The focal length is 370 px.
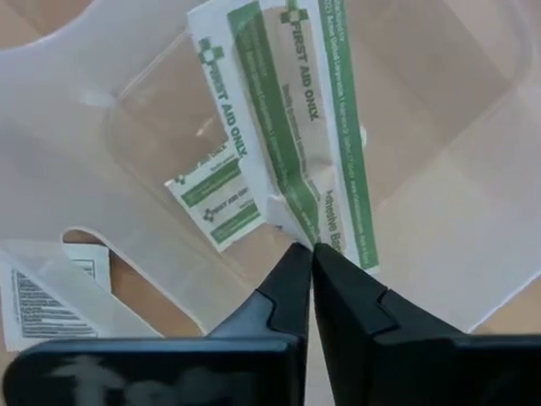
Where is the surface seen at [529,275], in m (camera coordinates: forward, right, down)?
(0.192, 0.140, 0.039)

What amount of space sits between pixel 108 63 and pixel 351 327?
0.477 feet

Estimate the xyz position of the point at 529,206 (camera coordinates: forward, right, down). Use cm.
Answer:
(18.2, 13.2, 0.2)

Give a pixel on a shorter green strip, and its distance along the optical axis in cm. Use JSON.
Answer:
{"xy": [212, 203], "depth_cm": 16.8}

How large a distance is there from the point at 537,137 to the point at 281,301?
0.561 feet

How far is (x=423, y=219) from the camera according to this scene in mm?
179

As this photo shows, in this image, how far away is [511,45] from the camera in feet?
0.529

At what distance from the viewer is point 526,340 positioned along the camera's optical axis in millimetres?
35

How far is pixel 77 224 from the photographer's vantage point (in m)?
0.171

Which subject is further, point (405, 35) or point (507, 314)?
point (507, 314)

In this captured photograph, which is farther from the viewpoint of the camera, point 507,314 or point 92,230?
point 507,314

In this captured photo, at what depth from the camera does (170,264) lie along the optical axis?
0.178 metres

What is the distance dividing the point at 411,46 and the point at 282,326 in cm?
14.6

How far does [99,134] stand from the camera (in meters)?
0.162

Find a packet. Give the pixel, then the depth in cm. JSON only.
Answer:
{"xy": [34, 312], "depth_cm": 17.9}

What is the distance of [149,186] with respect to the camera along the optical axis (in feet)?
0.553

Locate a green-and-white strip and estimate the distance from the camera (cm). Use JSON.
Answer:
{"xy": [313, 230], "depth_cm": 10.9}

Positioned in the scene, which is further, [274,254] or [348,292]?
[274,254]

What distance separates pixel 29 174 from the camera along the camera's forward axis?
0.537 ft

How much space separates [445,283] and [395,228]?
4.4 cm
